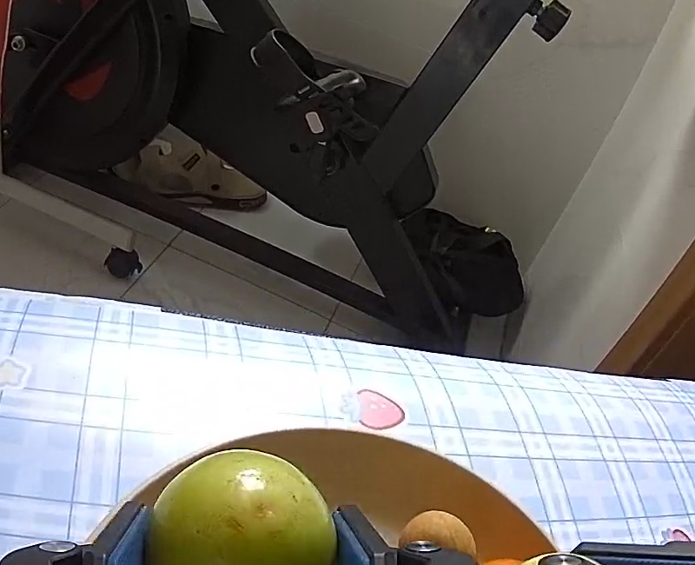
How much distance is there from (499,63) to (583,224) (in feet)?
1.00

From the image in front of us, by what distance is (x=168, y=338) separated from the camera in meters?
0.28

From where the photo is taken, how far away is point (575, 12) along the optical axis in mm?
950

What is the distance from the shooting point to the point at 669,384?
40.4 cm

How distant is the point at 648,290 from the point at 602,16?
0.55 meters

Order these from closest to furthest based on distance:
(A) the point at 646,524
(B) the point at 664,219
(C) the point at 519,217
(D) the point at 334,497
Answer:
(D) the point at 334,497
(A) the point at 646,524
(B) the point at 664,219
(C) the point at 519,217

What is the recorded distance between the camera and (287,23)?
1.09 meters

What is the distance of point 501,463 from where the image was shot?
0.28 m

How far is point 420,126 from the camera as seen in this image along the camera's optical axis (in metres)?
0.84

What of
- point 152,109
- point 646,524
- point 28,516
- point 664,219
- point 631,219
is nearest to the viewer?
point 28,516

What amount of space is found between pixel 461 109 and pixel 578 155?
0.22 m

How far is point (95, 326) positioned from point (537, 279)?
0.97m

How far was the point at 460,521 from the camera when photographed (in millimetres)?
232

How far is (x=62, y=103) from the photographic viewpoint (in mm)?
930

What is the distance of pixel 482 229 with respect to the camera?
1201 millimetres

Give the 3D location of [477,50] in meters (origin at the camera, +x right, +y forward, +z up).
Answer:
(0.167, 0.756, 0.286)

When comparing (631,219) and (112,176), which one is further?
(112,176)

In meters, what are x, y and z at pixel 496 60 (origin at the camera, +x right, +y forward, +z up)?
(0.263, 1.046, 0.380)

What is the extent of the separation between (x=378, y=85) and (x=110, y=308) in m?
0.62

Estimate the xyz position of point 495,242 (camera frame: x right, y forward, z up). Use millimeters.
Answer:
(270, 1156, 75)

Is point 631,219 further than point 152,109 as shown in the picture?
No

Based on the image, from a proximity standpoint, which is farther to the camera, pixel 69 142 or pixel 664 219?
pixel 69 142

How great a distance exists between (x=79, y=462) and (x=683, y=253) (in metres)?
0.57
